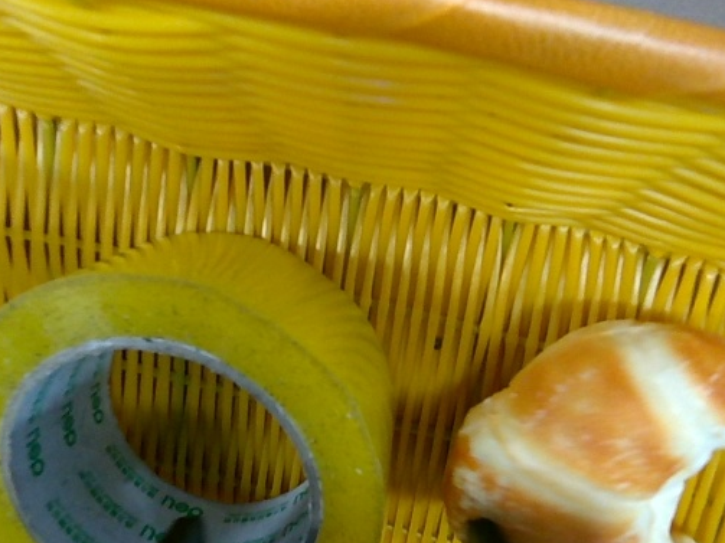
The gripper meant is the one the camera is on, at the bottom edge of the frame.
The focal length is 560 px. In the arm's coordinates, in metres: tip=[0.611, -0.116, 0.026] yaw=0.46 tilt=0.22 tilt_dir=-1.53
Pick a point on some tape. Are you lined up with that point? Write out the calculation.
Tape: at (221, 319)
Spot straight below the gripper: (338, 532)
Offset right in the picture: about -0.019 m
Offset up in the picture: about 0.073 m
Picture right, in the arm's axes = (cos(yaw), sin(yaw)) = (cos(0.46), sin(0.46)) = (0.896, 0.444)
Picture up, in the arm's axes = (-sin(yaw), cos(yaw)) = (-0.444, 0.896)
Move = offset right * picture right + offset up * picture up = -0.019 * (0.896, 0.444) + 0.073 * (-0.444, 0.896) = (-0.049, 0.057) m
Target = tip + move = (0.611, -0.116) + (-0.049, 0.057) = (0.562, -0.059) m
Distance to move = sqrt((-0.049)^2 + 0.057^2) = 0.075 m
Lined up (within 0.02 m)? 0.075 >= 0.02, so no
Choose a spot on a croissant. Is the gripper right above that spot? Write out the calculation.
Croissant: at (617, 429)
Spot straight below the gripper: (338, 532)
Offset right in the picture: about 0.069 m
Offset up in the picture: about 0.045 m
Picture right, in the arm's axes = (cos(yaw), sin(yaw)) = (cos(0.46), sin(0.46)) = (0.896, 0.444)
Picture up, in the arm's axes = (-sin(yaw), cos(yaw)) = (-0.444, 0.896)
Move = offset right * picture right + offset up * picture up = 0.069 * (0.896, 0.444) + 0.045 * (-0.444, 0.896) = (0.042, 0.071) m
Target = tip + move = (0.611, -0.116) + (0.042, 0.071) = (0.653, -0.045) m
Distance to move = sqrt(0.042^2 + 0.071^2) = 0.082 m
Lined up (within 0.02 m)? 0.082 >= 0.02, so no
